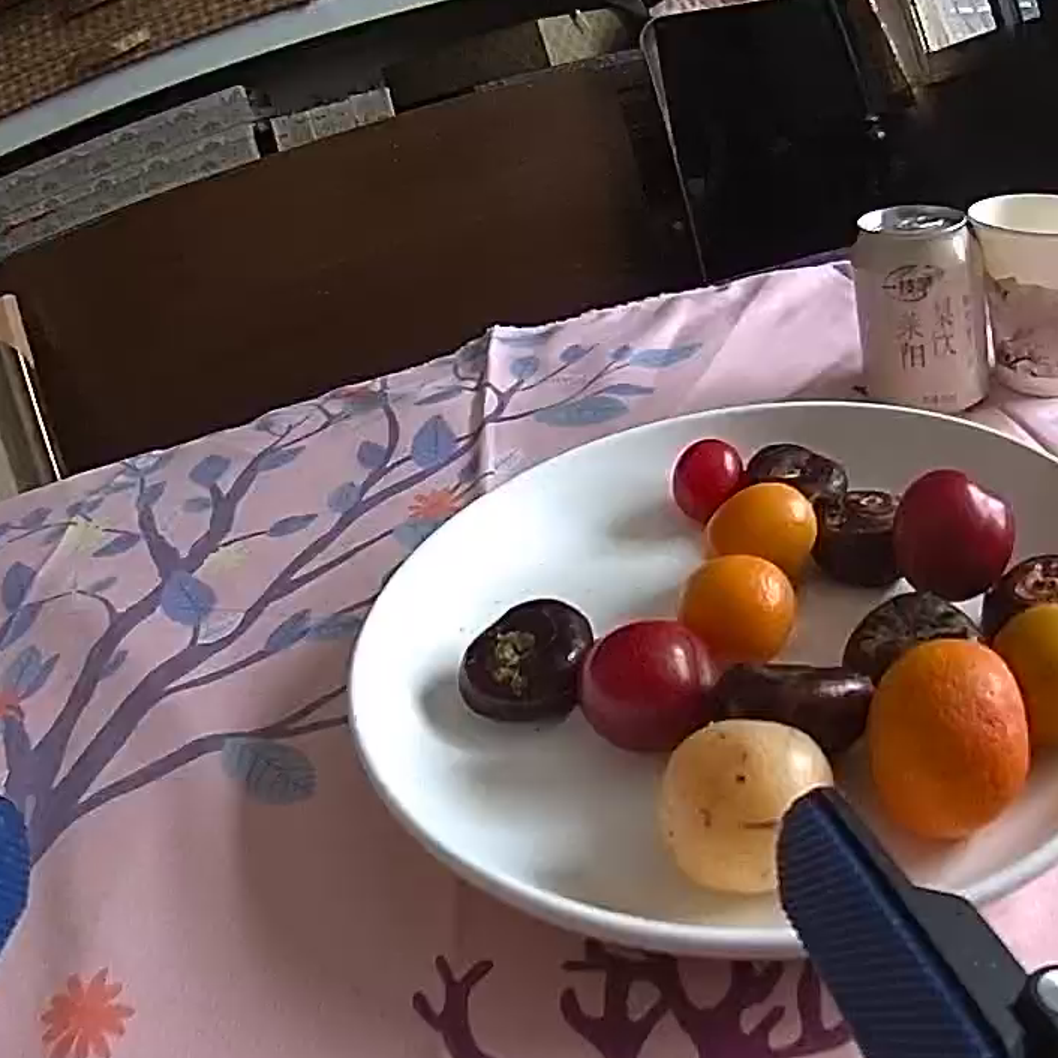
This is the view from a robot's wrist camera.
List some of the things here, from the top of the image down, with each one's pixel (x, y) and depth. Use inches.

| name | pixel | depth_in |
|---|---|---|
| beverage can | [922, 310] | 13.9 |
| dark brown chestnut | [820, 478] | 12.3 |
| orange fruit | [775, 523] | 11.2 |
| dark brown chestnut | [854, 546] | 11.1 |
| orange fruit | [742, 606] | 10.2 |
| dark brown chestnut | [902, 622] | 9.2 |
| dark brown chestnut | [525, 666] | 11.0 |
| dark brown chestnut | [830, 706] | 8.2 |
| orange fruit | [947, 736] | 7.0 |
| yellow potato | [726, 792] | 7.5 |

